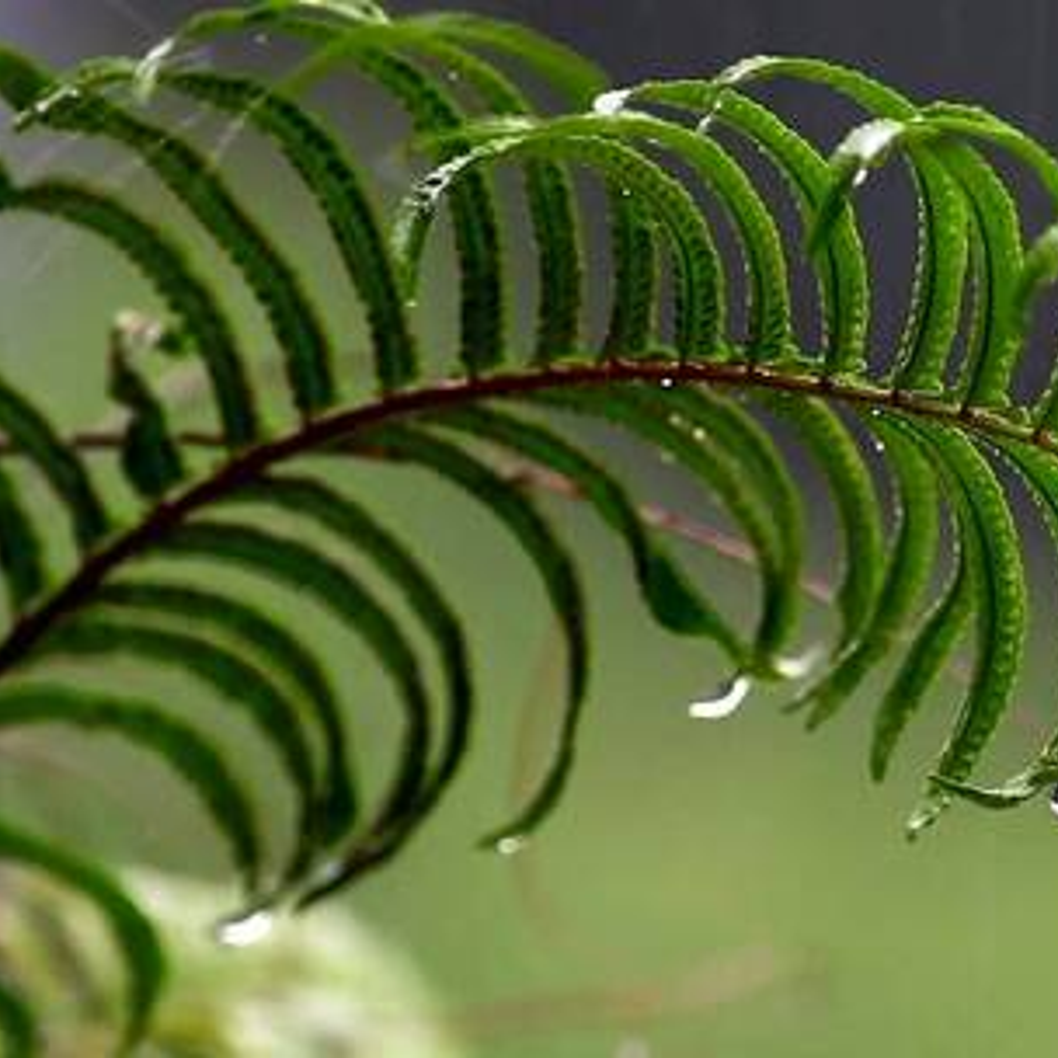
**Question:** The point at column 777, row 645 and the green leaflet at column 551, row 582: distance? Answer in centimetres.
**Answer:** 2.5 centimetres.

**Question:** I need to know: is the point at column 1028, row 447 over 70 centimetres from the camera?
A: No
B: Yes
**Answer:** A

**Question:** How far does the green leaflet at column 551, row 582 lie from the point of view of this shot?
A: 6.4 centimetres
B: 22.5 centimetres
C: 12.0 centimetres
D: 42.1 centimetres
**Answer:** D

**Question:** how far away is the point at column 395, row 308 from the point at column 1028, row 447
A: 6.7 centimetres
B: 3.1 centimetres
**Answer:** A

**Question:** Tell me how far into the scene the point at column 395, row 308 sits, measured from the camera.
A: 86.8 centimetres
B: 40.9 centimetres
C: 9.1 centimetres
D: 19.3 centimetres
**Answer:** B

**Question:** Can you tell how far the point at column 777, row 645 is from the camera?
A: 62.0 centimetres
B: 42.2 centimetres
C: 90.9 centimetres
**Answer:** B

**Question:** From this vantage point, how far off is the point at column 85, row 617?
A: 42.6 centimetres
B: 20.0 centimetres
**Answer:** A

